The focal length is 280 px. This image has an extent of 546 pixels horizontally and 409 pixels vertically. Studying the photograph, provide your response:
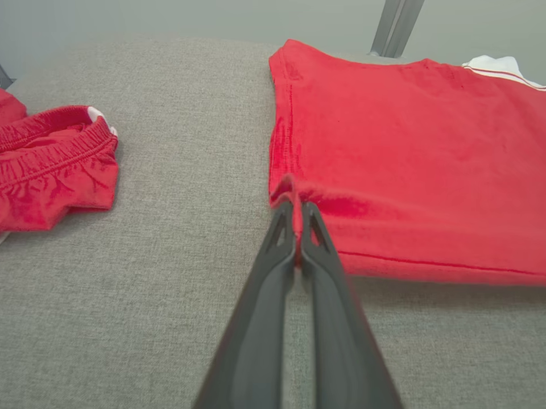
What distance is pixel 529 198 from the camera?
0.717 ft

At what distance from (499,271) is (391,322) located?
2.93 inches

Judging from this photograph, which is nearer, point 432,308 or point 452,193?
point 432,308

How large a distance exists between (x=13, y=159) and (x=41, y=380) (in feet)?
0.445

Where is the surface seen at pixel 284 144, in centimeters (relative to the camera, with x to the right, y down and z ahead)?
(0.9, -4.9, 22.4)

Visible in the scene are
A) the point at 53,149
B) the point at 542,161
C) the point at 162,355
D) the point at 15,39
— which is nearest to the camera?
the point at 162,355

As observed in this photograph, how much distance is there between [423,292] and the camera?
17.8cm

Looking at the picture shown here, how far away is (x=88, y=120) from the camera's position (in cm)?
22.6

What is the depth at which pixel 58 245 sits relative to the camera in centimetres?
18.7

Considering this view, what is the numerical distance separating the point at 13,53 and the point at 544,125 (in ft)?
3.595

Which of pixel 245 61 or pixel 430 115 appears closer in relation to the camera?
pixel 430 115

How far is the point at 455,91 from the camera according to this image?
30.4 cm

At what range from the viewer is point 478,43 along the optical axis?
1.928 ft

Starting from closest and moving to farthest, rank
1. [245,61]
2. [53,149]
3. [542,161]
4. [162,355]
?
1. [162,355]
2. [53,149]
3. [542,161]
4. [245,61]

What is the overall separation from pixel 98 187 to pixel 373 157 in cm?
21.4

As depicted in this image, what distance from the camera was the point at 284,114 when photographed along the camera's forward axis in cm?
23.8

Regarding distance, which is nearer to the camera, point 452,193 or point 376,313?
point 376,313

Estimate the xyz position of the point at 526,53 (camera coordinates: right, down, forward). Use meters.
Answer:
(0.602, -0.360, 0.590)

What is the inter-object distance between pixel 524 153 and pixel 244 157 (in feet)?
0.890

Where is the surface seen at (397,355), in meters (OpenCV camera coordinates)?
(0.073, 0.090, 0.160)

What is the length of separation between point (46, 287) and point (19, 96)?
234 mm

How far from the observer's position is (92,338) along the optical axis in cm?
16.1

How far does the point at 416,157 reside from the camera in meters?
0.239
